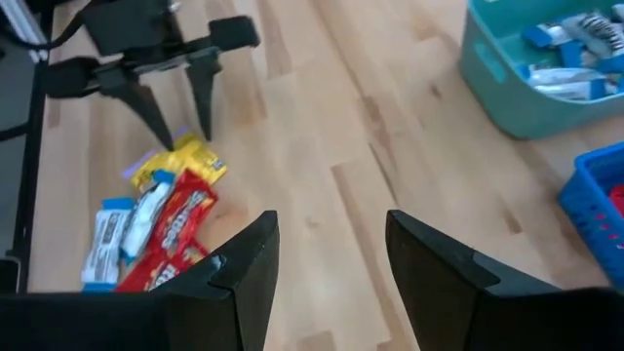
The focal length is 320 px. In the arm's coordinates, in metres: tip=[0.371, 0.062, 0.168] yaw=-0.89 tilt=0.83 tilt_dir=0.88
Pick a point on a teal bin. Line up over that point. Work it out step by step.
Teal bin: pixel (531, 115)
Spot straight below the gripper: (367, 286)
Offset right in the picture: about 0.137 m
Offset up in the picture: about 0.117 m
Picture right, in the arm's axes = (cos(yaw), sin(yaw)) = (cos(-0.89), sin(-0.89)) = (0.629, -0.777)
Picture up, in the arm's axes = (-sin(yaw), cos(yaw)) = (0.777, 0.629)
Move = offset right * picture right + offset up * picture up = 0.137 * (0.629, -0.777) + 0.117 * (0.777, 0.629) = (0.177, -0.033) m
Goal = tip + move = (0.371, 0.062) + (0.177, -0.033) = (0.548, 0.029) m
Distance to move = sqrt(0.177^2 + (-0.033)^2) = 0.180 m
Lined up before moving (within 0.02 m)? 0.180 >= 0.02, so no
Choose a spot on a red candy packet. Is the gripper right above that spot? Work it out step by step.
Red candy packet: pixel (159, 267)
Spot straight below the gripper: (367, 286)
Offset right in the picture: about -0.182 m
Offset up in the picture: about 0.018 m
Picture right, in the arm's axes = (cos(yaw), sin(yaw)) = (cos(-0.89), sin(-0.89)) = (0.629, -0.777)
Picture up, in the arm's axes = (-sin(yaw), cos(yaw)) = (0.777, 0.629)
Move = offset right * picture right + offset up * picture up = -0.182 * (0.629, -0.777) + 0.018 * (0.777, 0.629) = (-0.100, 0.153) m
Goal = tip + move = (0.371, 0.062) + (-0.100, 0.153) = (0.271, 0.215) m
Distance to move = sqrt((-0.100)^2 + 0.153^2) = 0.183 m
Lined up (within 0.02 m)? 0.183 >= 0.02, so no
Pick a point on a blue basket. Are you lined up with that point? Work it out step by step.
Blue basket: pixel (595, 215)
Spot straight below the gripper: (367, 286)
Offset right in the picture: about 0.162 m
Offset up in the picture: about 0.039 m
Picture right, in the arm's axes = (cos(yaw), sin(yaw)) = (cos(-0.89), sin(-0.89)) = (0.629, -0.777)
Picture up, in the arm's axes = (-sin(yaw), cos(yaw)) = (0.777, 0.629)
Move = offset right * picture right + offset up * picture up = 0.162 * (0.629, -0.777) + 0.039 * (0.777, 0.629) = (0.132, -0.101) m
Goal = tip + move = (0.371, 0.062) + (0.132, -0.101) = (0.503, -0.039) m
Distance to move = sqrt(0.132^2 + (-0.101)^2) = 0.166 m
Lined up (within 0.02 m)? 0.166 >= 0.02, so no
